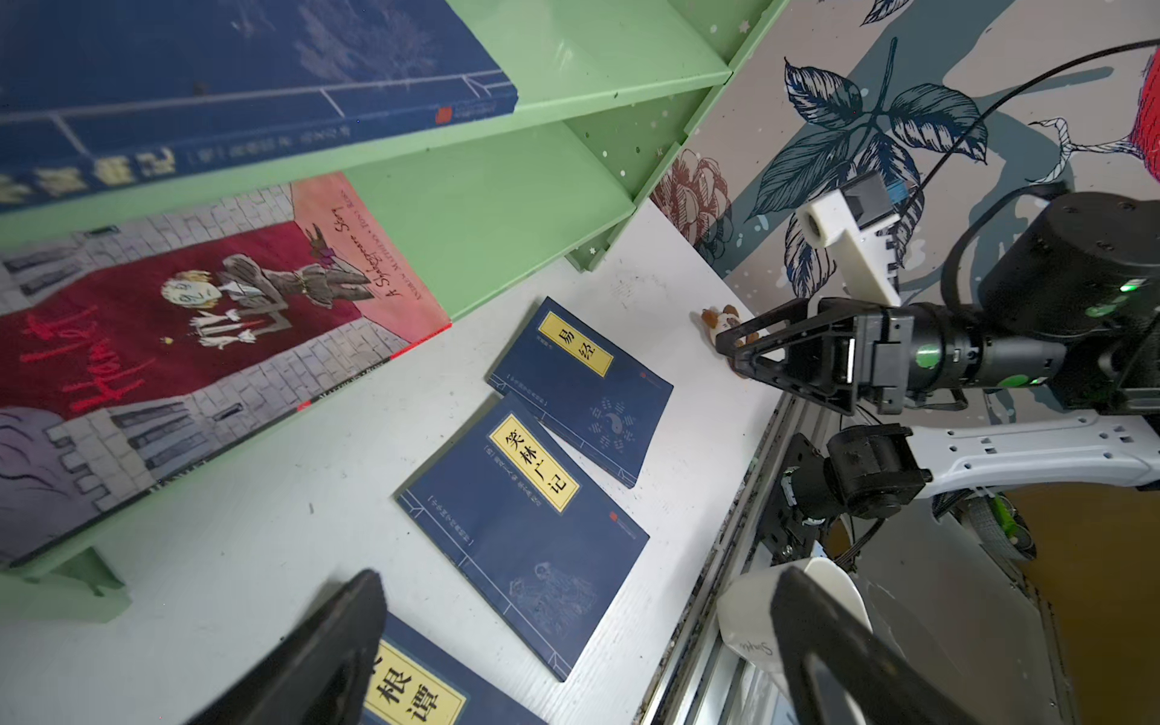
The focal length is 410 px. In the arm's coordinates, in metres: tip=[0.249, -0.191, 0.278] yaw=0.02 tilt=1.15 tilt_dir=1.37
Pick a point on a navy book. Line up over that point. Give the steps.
Navy book: pixel (538, 537)
Going straight down, the gripper lands at: (411, 647)
Gap right in the image ≈ 0.089 m
Gap up in the image ≈ 0.074 m
Image right, in the arm's axes = (cos(yaw), sin(yaw)) = (cos(0.02), sin(0.02)) = (1.000, 0.020)
Image up, in the arm's axes = (-sin(yaw), cos(yaw)) = (-0.020, 1.000)
Move = gap right · image right + gap up · image up = 0.089 · (1.000, 0.020) + 0.074 · (-0.020, 1.000) = (0.088, 0.076) m
Target = tip + move = (0.249, -0.191) + (0.088, 0.076) = (0.337, -0.115) m
Distance to move = √(0.088² + 0.076²) = 0.116 m
Lined up to begin with (within 0.02 m)? 0.116 ≥ 0.02, so no
